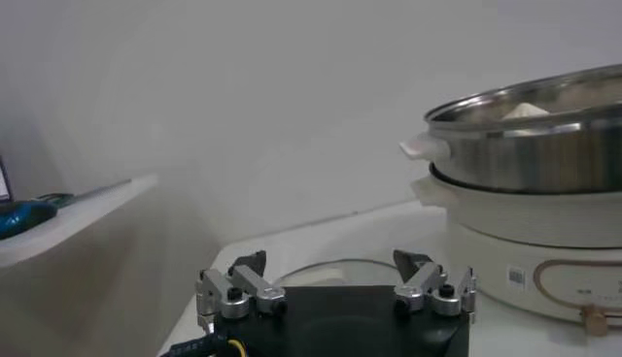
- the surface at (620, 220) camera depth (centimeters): 26.5
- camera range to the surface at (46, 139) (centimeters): 72.0
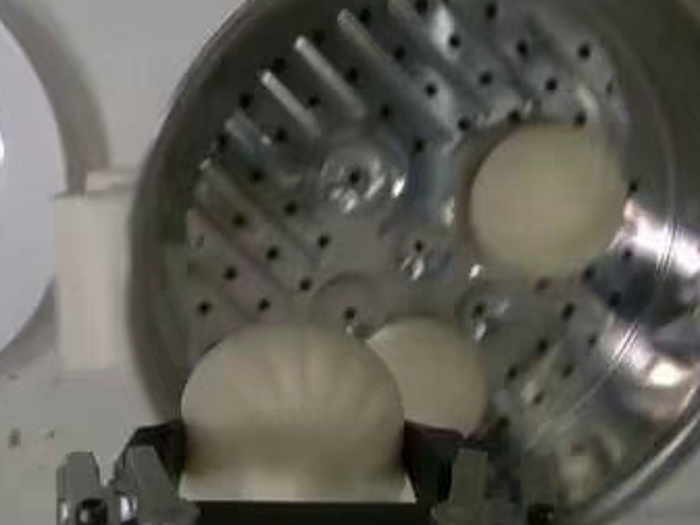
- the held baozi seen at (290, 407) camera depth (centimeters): 22.5
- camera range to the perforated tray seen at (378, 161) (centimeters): 36.0
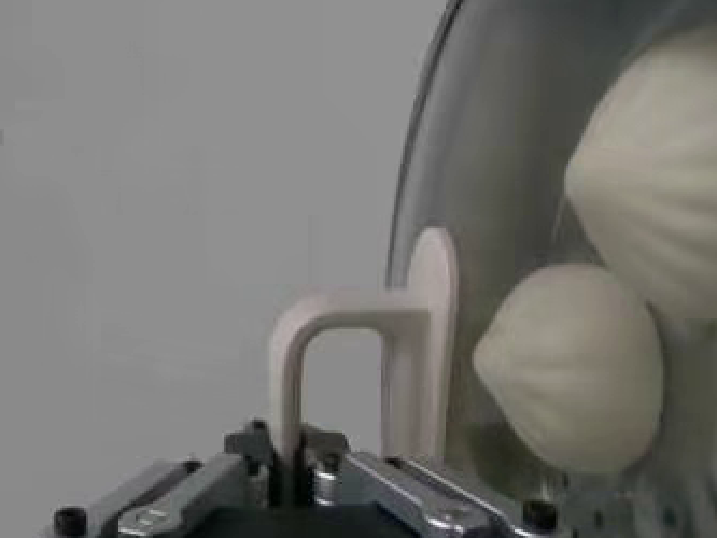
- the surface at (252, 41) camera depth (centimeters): 47.7
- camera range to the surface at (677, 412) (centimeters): 25.3
